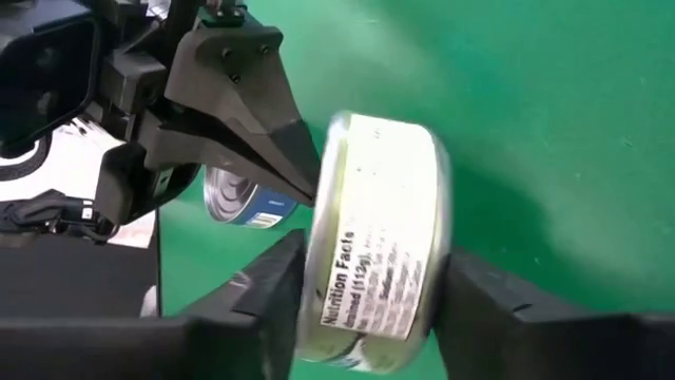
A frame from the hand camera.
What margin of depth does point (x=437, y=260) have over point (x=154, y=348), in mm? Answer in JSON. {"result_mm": 51}
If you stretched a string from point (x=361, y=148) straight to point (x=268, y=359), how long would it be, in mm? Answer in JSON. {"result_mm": 54}
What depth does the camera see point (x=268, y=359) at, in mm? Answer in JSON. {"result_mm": 63}
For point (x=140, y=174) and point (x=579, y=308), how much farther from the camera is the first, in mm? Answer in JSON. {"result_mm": 124}
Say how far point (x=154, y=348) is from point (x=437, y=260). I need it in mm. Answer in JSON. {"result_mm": 67}
